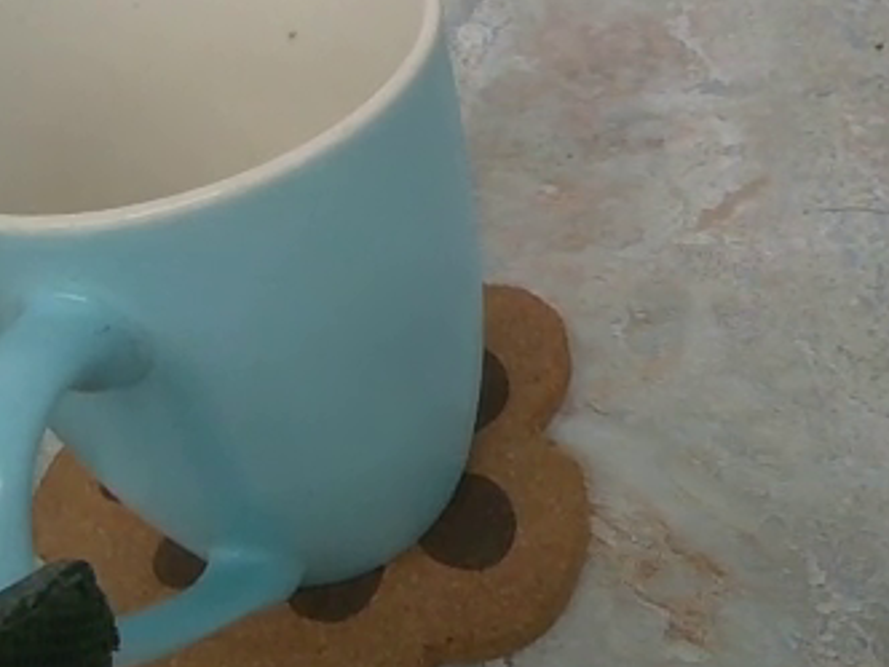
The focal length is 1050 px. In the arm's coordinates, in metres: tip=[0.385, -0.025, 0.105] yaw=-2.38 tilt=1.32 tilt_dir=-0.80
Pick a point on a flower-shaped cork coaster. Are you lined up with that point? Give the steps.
Flower-shaped cork coaster: at (376, 620)
Going straight down, the gripper lands: below the image
Offset right in the image ≈ -0.050 m
Offset up in the image ≈ 0.050 m
Image right, in the arm's axes = (cos(yaw), sin(yaw)) = (cos(-2.38), sin(-2.38)) = (-0.724, -0.690)
Image up, in the arm's axes = (-sin(yaw), cos(yaw)) = (0.690, -0.724)
Move = offset right * image right + offset up * image up = -0.050 * (-0.724, -0.690) + 0.050 * (0.690, -0.724) = (0.071, -0.002) m
Goal = tip + move = (0.385, -0.025) + (0.071, -0.002) = (0.456, -0.027) m
Length of the move = sqrt(0.071^2 + (-0.002)^2) = 0.071 m
Lined up (within 0.02 m)? 0.071 >= 0.02, so no
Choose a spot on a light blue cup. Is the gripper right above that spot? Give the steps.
Light blue cup: at (202, 258)
Going straight down, the gripper lands: below the image
Offset right in the image ≈ -0.050 m
Offset up in the image ≈ 0.045 m
Image right, in the arm's axes = (cos(yaw), sin(yaw)) = (cos(-2.38), sin(-2.38)) = (-0.724, -0.690)
Image up, in the arm's axes = (-sin(yaw), cos(yaw)) = (0.690, -0.724)
Move = offset right * image right + offset up * image up = -0.050 * (-0.724, -0.690) + 0.045 * (0.690, -0.724) = (0.067, 0.002) m
Goal = tip + move = (0.385, -0.025) + (0.067, 0.002) = (0.452, -0.023) m
Length of the move = sqrt(0.067^2 + 0.002^2) = 0.067 m
Lined up (within 0.02 m)? 0.067 >= 0.02, so no
